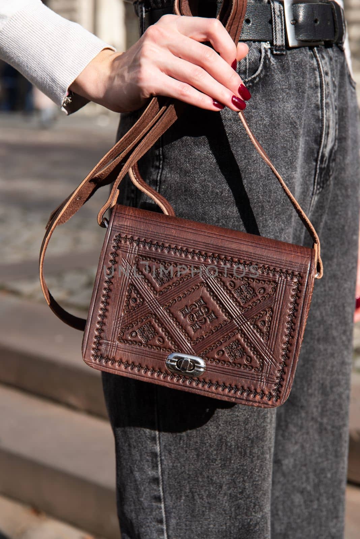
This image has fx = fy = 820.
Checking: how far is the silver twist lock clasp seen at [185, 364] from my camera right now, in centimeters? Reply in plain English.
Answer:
The silver twist lock clasp seen at [185, 364] is at a depth of 84.7 cm.
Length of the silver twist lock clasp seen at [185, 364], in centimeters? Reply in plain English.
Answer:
The actual length of the silver twist lock clasp seen at [185, 364] is close to 4.2 cm.
